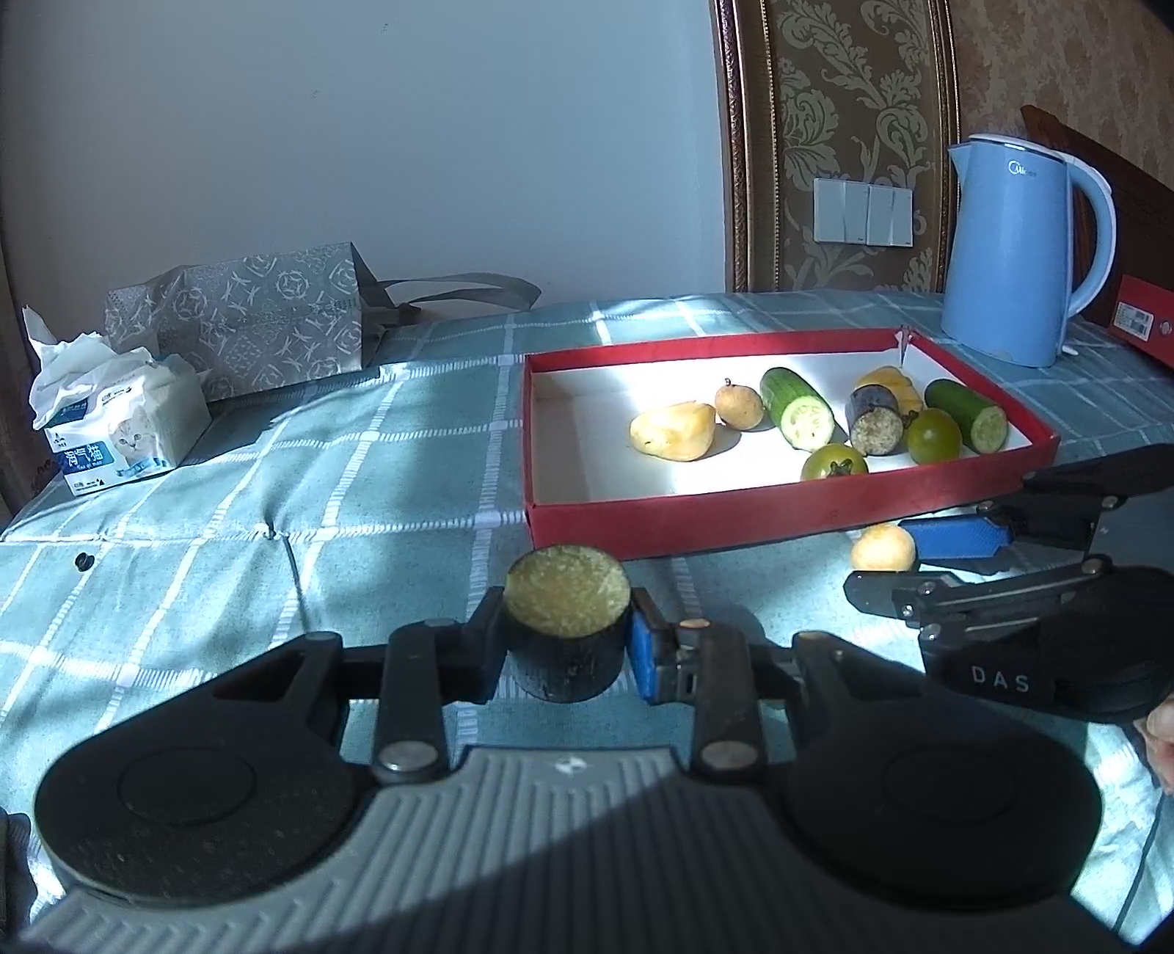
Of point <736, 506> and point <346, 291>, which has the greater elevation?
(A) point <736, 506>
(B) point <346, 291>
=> B
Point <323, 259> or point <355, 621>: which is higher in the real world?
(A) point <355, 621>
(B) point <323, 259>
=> B
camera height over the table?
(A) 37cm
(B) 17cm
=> B
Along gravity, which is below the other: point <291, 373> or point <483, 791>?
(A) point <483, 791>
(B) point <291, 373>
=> B
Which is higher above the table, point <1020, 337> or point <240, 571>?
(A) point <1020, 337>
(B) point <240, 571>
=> A
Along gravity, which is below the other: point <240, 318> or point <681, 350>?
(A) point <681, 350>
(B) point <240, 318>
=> A
